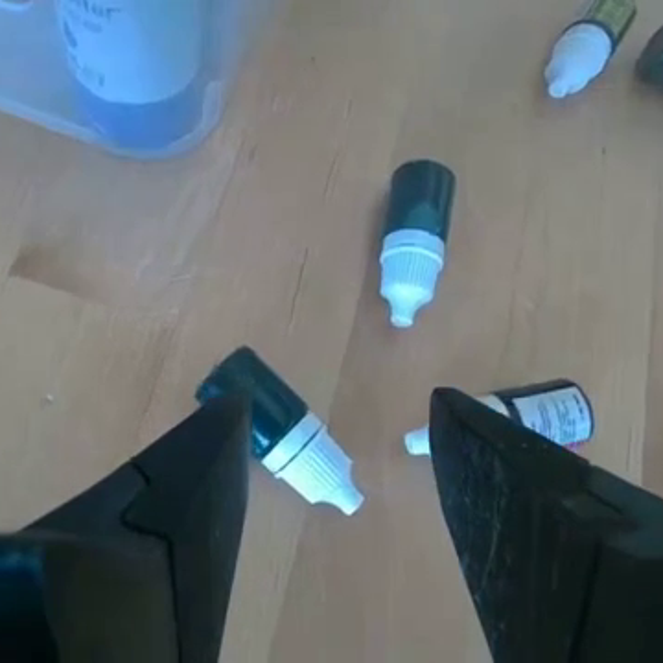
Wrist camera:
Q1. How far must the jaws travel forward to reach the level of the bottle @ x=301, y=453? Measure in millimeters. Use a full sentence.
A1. The forward distance from the fingertips along the approach axis to the bottle @ x=301, y=453 is 26 millimeters.

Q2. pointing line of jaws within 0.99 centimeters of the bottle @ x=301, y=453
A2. No.

